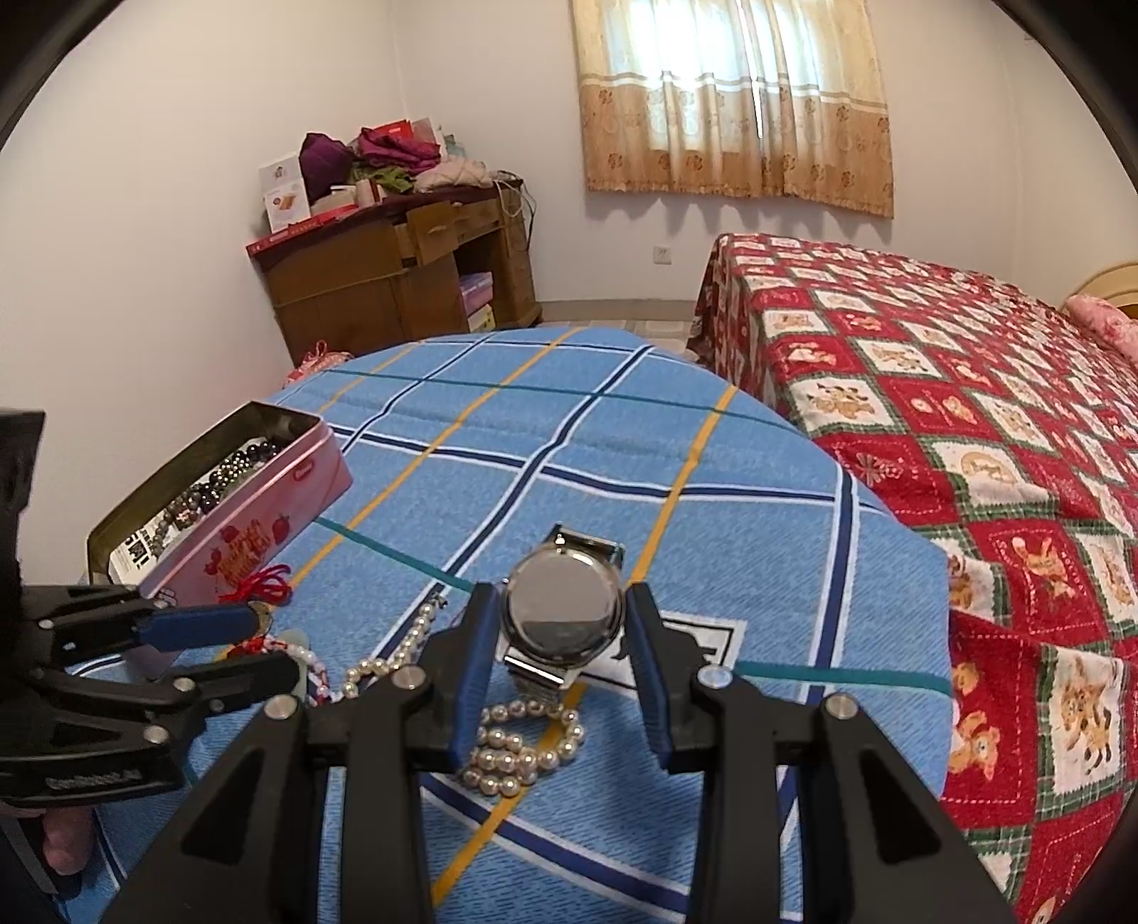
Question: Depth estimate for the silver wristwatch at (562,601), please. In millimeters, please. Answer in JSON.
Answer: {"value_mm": 116}

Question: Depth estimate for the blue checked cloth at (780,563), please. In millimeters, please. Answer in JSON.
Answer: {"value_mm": 147}

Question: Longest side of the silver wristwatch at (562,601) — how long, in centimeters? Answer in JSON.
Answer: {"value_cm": 4.8}

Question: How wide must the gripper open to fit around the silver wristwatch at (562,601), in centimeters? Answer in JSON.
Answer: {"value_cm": 3.4}

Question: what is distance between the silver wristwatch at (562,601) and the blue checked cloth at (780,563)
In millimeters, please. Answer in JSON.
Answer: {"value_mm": 88}

